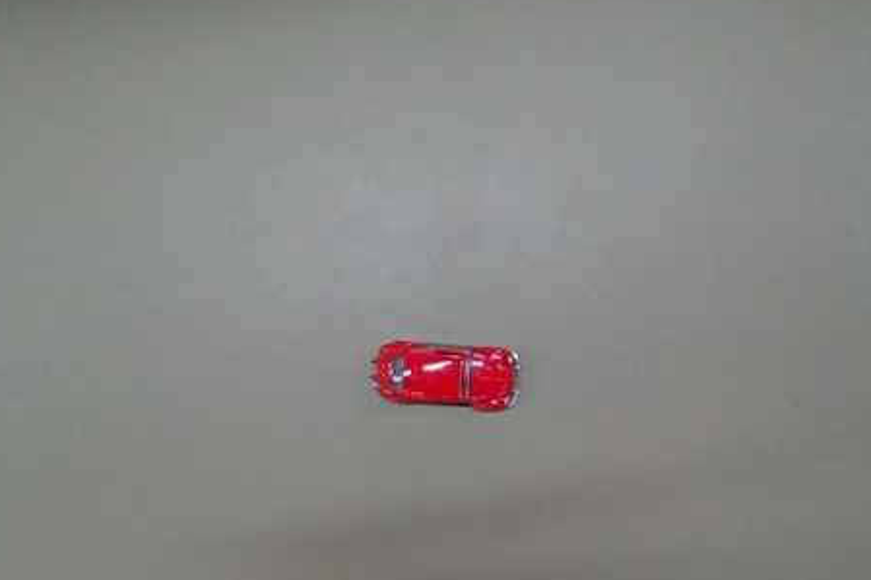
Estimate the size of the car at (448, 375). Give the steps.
True size ≈ 10.6 cm
Edge pixels: (372, 369), (517, 381)
Size in the image = √((517 - 372)² + (381 - 369)²) = 145 px
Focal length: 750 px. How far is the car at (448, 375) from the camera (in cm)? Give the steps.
Distance = focal length · true size / size in the image = 750 · 10.6 / 145 = 54.8 cm
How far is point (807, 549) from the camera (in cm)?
58.6
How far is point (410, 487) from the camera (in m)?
0.585
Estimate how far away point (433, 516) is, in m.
0.586
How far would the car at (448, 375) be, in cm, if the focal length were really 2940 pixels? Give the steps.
Distance = focal length · true size / size in the image = 2940 · 10.6 / 145 = 214.9 cm
